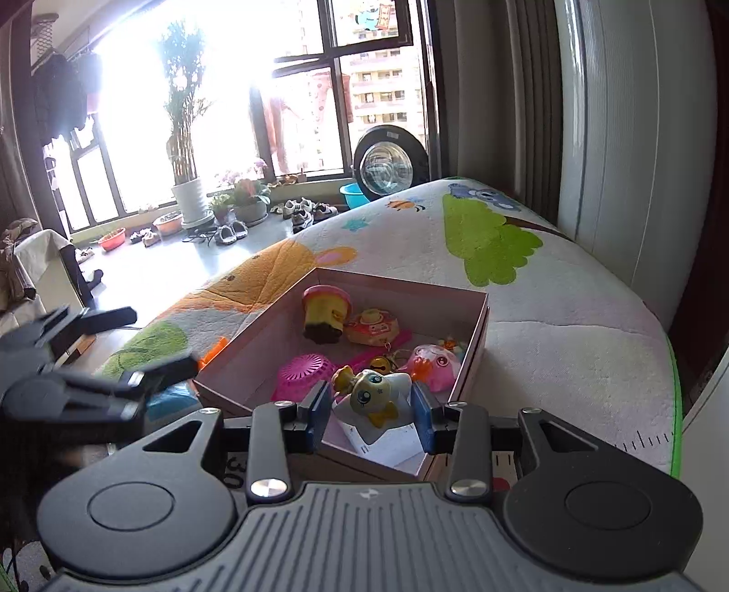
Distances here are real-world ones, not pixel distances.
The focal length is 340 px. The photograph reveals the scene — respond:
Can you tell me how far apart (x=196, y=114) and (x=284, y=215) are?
4.126ft

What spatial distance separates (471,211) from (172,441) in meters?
0.578

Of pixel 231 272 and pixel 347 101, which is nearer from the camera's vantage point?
pixel 231 272

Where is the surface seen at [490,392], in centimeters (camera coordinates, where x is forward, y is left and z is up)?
(29.2, -11.1, -7.8)

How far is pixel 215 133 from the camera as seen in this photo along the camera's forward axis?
2456mm

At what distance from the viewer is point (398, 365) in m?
0.317

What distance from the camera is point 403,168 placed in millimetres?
1690

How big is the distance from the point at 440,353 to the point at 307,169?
106.18 inches

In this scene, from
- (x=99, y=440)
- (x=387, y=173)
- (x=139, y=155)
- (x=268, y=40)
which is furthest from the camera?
(x=139, y=155)

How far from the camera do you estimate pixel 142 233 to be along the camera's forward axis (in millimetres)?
2692

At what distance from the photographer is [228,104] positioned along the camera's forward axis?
7.550 feet

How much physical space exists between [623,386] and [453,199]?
456mm

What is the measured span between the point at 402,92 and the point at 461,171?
181.7 cm

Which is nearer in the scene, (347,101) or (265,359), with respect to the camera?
(265,359)

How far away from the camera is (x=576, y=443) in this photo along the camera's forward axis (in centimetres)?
6.7

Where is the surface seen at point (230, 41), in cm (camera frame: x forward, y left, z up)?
(196.2, 113.7, 216.8)

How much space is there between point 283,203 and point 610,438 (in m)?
2.697

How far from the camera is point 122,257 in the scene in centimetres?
239.5

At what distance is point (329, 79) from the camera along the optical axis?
217.5cm

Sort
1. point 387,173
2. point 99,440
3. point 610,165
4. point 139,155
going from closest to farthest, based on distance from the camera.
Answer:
point 99,440 → point 610,165 → point 387,173 → point 139,155

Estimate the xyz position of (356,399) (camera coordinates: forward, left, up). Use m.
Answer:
(0.129, 0.005, -0.036)

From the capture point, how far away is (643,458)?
0.642 ft
